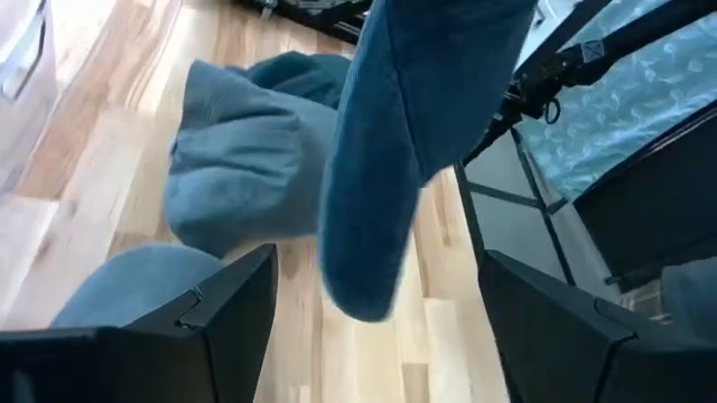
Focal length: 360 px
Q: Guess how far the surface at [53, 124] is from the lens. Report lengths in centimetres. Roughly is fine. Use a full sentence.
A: Looking through the camera, the surface at [53, 124] is about 33 centimetres away.
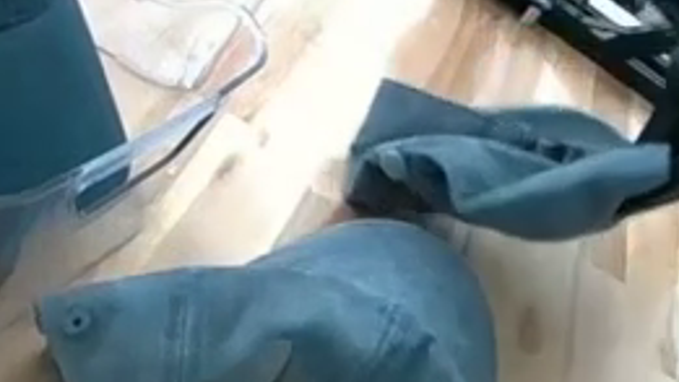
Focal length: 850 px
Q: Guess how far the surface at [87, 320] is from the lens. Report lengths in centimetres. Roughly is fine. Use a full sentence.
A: Looking through the camera, the surface at [87, 320] is about 29 centimetres away.
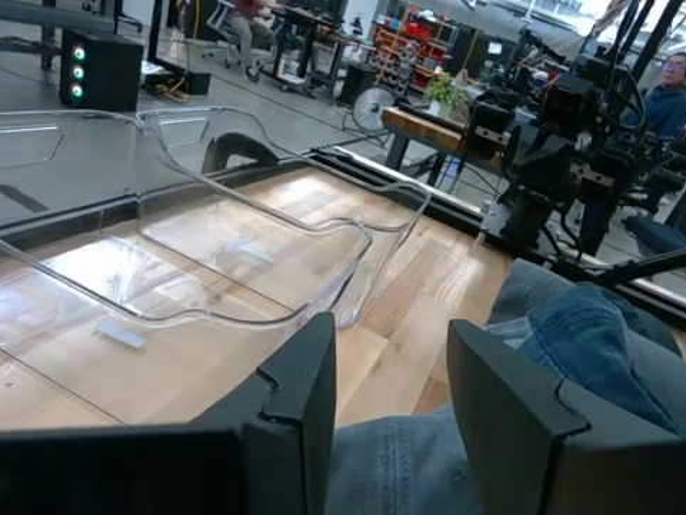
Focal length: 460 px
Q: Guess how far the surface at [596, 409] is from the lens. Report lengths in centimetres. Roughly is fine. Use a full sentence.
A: Looking through the camera, the surface at [596, 409] is about 6 centimetres away.
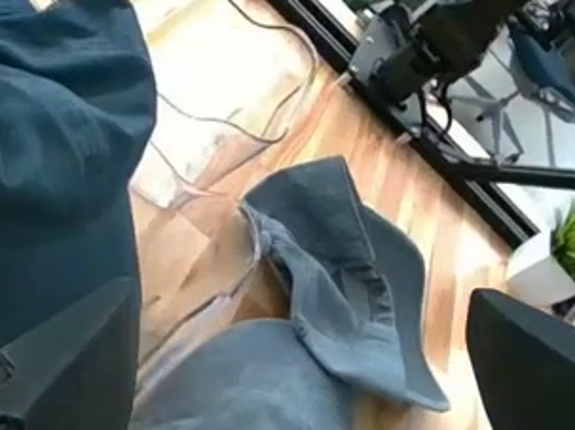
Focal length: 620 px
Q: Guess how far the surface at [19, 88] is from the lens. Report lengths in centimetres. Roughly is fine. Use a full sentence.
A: Looking through the camera, the surface at [19, 88] is about 24 centimetres away.
